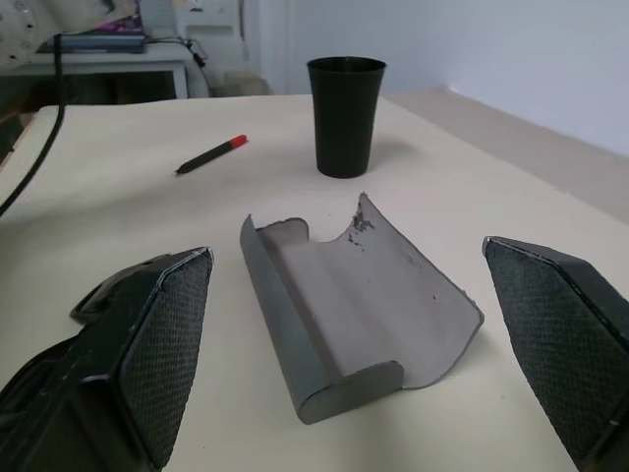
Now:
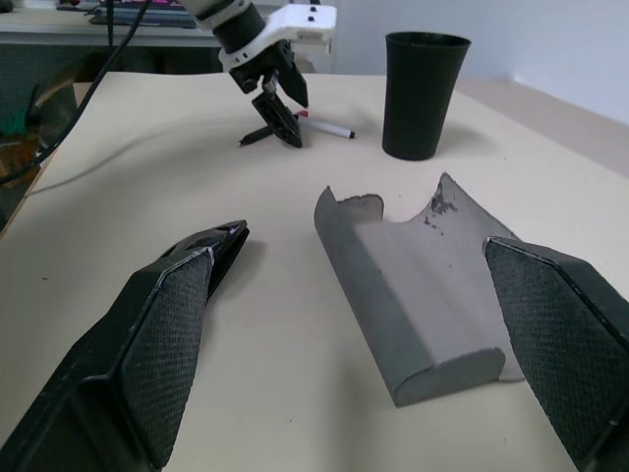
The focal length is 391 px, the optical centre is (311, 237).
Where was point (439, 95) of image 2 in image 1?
[361, 117]
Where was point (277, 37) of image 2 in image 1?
moved
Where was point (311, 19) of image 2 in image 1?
moved
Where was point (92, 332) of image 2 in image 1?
on the gripper
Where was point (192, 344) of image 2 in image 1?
on the gripper
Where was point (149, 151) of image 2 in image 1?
[85, 187]
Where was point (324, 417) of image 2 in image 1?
[233, 442]
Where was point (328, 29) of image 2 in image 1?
moved
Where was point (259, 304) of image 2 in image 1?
hidden
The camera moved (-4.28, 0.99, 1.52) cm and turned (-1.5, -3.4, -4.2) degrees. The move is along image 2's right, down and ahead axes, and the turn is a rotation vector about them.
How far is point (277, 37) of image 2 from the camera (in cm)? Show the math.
Match in image 1: it moved, so can't triangulate
Depth ≈ 37.7 cm
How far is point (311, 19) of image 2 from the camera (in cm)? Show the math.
Match in image 1: it moved, so can't triangulate
Depth ≈ 37.5 cm
